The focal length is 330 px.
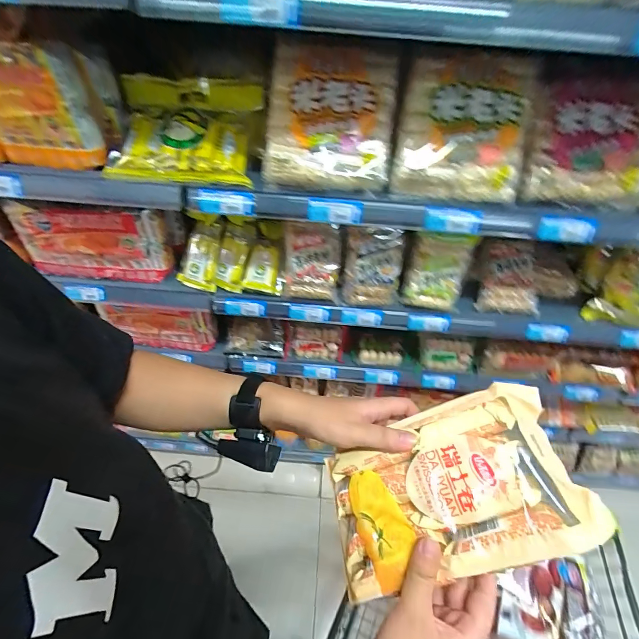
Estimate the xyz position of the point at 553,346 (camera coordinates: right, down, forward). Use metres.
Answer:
(0.628, 0.072, 0.901)

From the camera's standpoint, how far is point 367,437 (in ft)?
1.091

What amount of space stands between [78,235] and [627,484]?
6.988 ft

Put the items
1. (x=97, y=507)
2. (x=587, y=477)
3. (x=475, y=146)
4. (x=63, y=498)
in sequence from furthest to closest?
(x=587, y=477)
(x=475, y=146)
(x=97, y=507)
(x=63, y=498)

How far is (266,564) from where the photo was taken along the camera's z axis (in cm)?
124.9

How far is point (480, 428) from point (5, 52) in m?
0.859

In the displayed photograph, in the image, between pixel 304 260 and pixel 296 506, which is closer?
pixel 304 260

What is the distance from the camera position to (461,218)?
62.3 cm

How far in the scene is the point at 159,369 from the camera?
1.282ft

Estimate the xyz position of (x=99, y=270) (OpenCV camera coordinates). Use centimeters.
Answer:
(-55.0, -12.2, 83.8)

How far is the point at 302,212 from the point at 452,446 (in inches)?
19.12

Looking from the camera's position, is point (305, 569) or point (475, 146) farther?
point (305, 569)

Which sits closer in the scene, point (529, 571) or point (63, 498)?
point (63, 498)

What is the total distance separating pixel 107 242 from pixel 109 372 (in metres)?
0.548

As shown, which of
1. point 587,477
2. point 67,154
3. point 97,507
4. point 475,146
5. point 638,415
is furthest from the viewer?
point 587,477

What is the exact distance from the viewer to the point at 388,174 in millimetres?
600

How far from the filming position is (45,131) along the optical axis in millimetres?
604

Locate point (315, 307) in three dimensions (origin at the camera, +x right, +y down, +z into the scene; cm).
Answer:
(-1.0, -2.9, 82.8)

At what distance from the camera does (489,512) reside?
27.8cm

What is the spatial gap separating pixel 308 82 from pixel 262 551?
1488 mm

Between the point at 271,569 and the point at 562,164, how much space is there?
1.489 meters

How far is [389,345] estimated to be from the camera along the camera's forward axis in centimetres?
100.7

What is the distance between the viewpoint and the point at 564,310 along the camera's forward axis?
85.1cm
